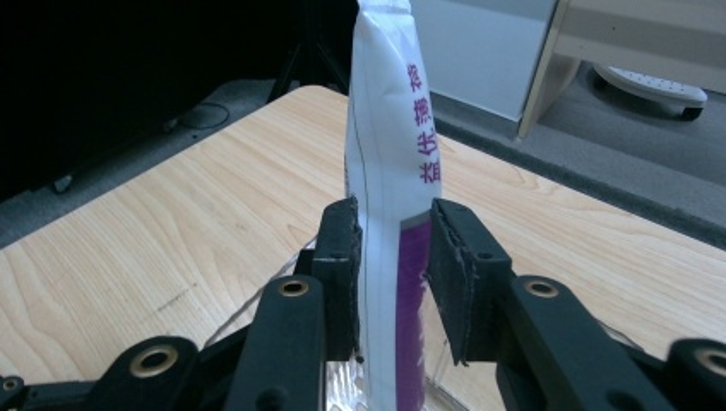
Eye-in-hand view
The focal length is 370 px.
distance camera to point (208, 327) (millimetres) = 241
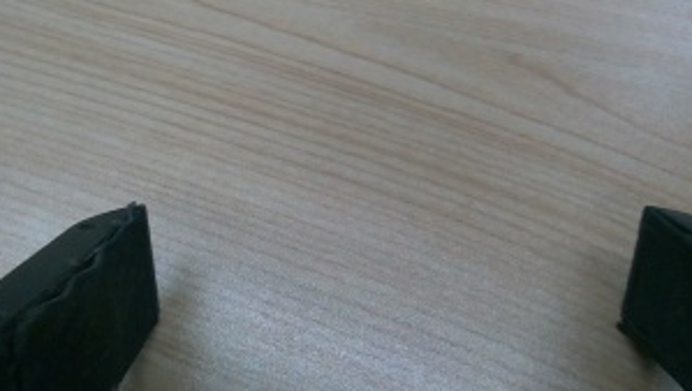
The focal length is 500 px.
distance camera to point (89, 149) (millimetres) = 115
